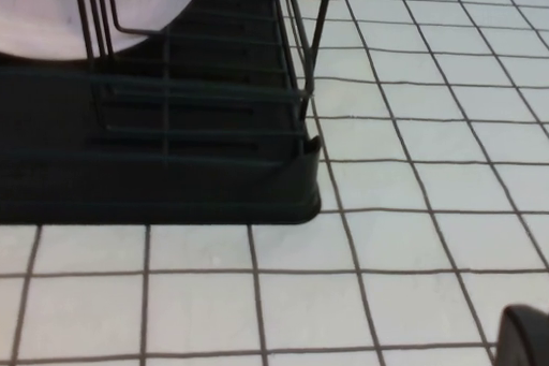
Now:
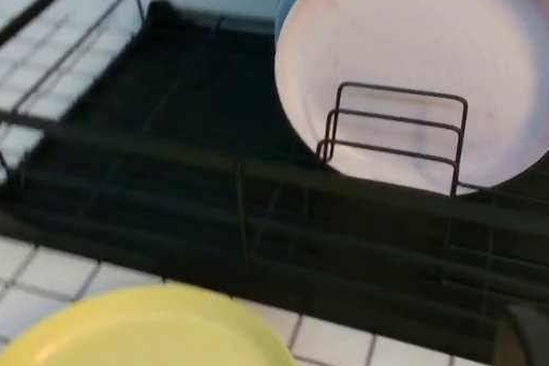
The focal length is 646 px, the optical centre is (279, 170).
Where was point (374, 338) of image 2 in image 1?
[40, 230]
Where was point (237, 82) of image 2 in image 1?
out of view
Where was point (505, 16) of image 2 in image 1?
out of view
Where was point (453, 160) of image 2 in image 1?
[111, 6]
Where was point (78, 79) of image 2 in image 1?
out of view
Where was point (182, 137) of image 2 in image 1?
out of view
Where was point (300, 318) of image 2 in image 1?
out of view
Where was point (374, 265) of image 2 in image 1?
[30, 144]
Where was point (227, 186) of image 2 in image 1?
out of view
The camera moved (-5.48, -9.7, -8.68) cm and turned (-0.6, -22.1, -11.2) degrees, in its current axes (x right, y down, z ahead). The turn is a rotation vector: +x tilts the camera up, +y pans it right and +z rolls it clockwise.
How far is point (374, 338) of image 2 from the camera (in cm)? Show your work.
Match in image 1: (40, 230)
Lens distortion: small
Corrected for the turn = (40, 230) rotated by (0.6, 22.1, 11.2) degrees = (292, 199)
Shift in y = 199 - 338 = -139 px
Pixels from centre = 199 - 170 = 29 px
Depth = (focal length * move down - pixels from centre * move ahead) / shift = (646 * (-9.7) - 29 * (-8.68)) / (-139) = (-6266.2 - (-251.72)) / (-139) = -6014.48 / (-139) = 43.3 cm
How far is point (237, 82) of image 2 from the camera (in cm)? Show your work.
Match in image 1: out of view, so can't triangulate
Depth ~ 61.3 cm
